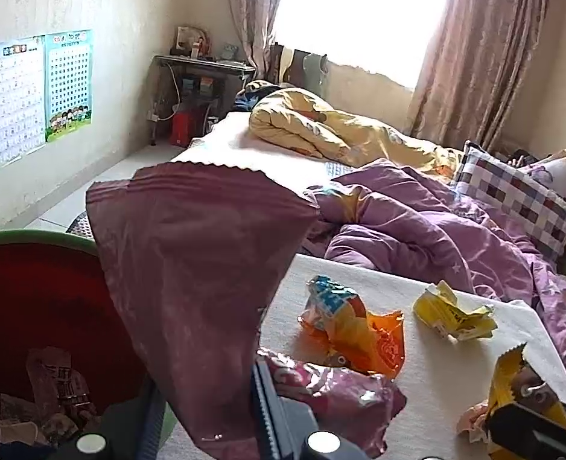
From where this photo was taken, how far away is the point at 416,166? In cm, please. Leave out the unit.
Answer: 187
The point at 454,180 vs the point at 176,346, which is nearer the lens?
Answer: point at 176,346
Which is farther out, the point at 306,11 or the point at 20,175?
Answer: point at 306,11
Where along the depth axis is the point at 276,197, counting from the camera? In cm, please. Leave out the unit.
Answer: 9
